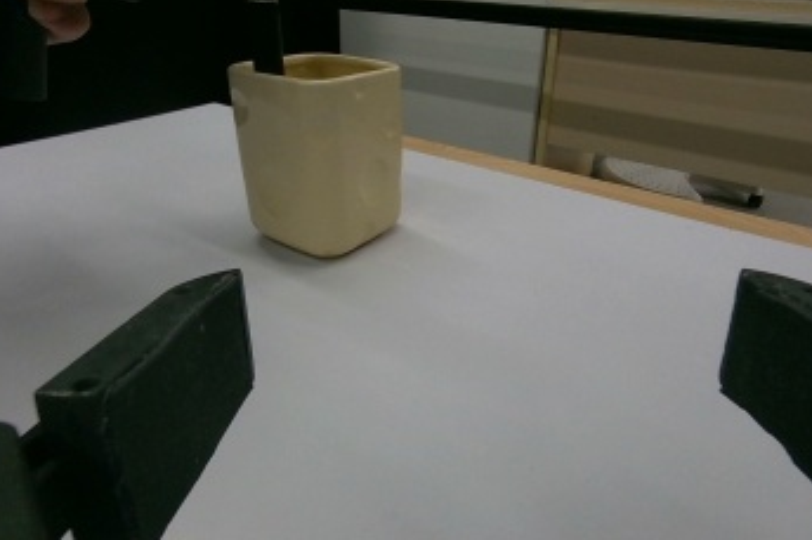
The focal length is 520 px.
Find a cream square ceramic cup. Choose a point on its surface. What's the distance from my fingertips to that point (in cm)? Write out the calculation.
Where the fingertips would meet: pixel (480, 286), depth ≈ 11.2 cm
Cream square ceramic cup: pixel (317, 116), depth ≈ 27.1 cm
Forward = object depth - fingertip depth = 27.1 - 11.2 = 15.9 cm
Right of the fingertips ≈ -7.4 cm
Down from the fingertips ≈ -8.1 cm
Distance = √(forward² + right² + down²) = √(15.9² + (-7.4)² + (-8.1)²) = 19.3 cm
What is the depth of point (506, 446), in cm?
19.7
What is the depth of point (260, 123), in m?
0.288
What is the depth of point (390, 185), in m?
0.331
